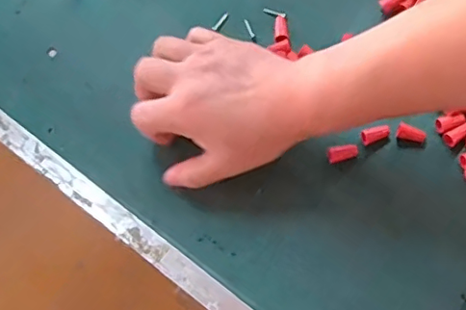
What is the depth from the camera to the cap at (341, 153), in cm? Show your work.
Opposite edges: (326, 156), (359, 151)
Actual size parallel to the image plane ≈ 2.6 cm
Size in the image = √((359 - 326)² + (156 - 151)²) = 33 px
Focal length ≈ 550 px
Depth = focal length × actual size / size in the image = 550 × 2.6 / 33 = 43.3 cm
